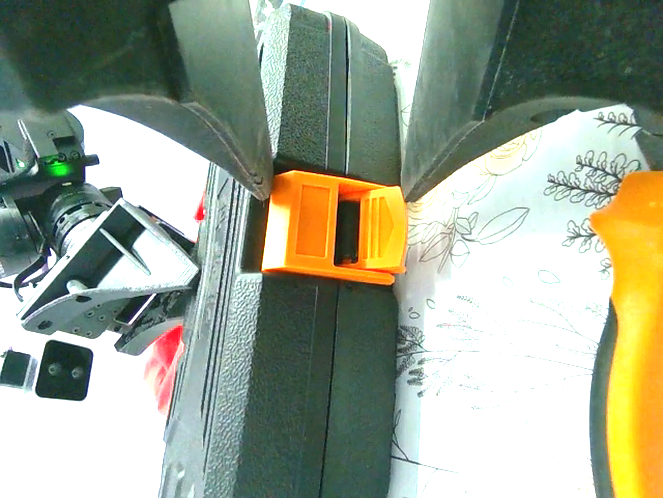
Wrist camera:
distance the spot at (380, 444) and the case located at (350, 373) Just about 2.8 centimeters.
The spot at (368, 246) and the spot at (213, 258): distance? Approximately 9.4 centimeters.
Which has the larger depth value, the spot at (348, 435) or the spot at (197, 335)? The spot at (197, 335) is further away.
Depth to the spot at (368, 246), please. 14.5 centimeters or so.
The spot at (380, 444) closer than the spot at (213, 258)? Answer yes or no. Yes.
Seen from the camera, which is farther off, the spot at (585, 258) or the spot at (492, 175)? The spot at (492, 175).
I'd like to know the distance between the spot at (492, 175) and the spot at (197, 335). Roughly 15.4 centimeters in a straight line.
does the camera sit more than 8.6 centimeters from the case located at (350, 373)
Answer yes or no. Yes.
